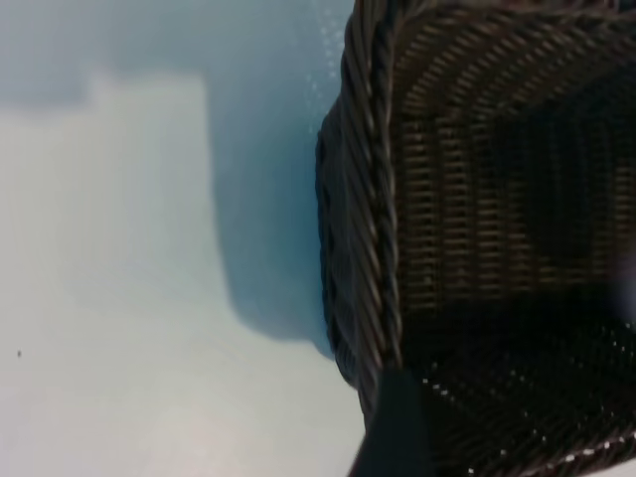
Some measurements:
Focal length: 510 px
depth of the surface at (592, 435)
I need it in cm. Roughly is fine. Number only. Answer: 21
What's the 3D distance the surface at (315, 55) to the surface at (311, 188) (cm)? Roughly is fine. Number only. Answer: 6
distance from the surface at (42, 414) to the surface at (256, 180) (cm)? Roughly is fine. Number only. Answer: 12
